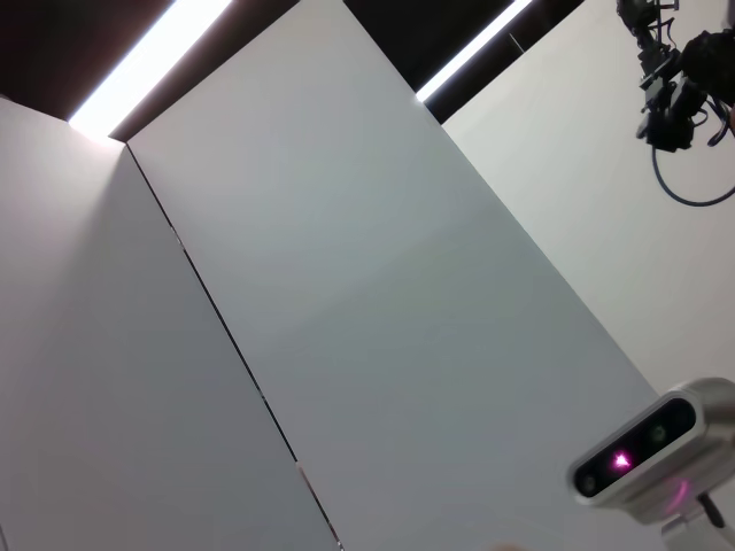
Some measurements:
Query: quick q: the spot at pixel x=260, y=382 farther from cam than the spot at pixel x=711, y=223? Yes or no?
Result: No.
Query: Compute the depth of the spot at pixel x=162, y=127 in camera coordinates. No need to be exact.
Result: ~113 cm.
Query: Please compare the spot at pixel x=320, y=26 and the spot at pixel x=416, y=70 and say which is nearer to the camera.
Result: The spot at pixel x=320, y=26.
